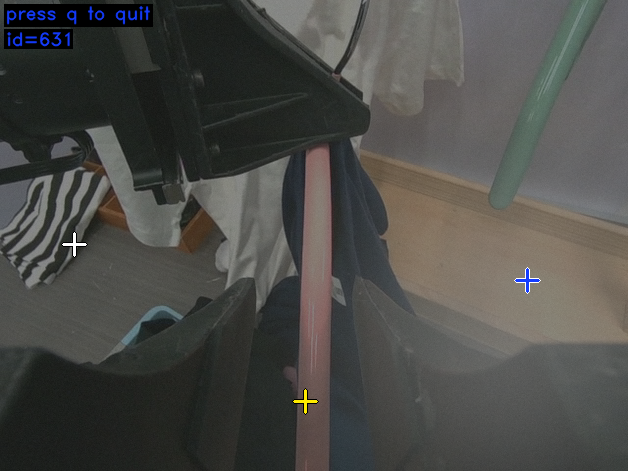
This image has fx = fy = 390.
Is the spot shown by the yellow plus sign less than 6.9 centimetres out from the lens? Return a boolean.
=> False
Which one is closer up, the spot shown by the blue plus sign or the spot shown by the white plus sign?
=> spot shown by the blue plus sign
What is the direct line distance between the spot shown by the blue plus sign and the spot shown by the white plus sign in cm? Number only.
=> 73.1
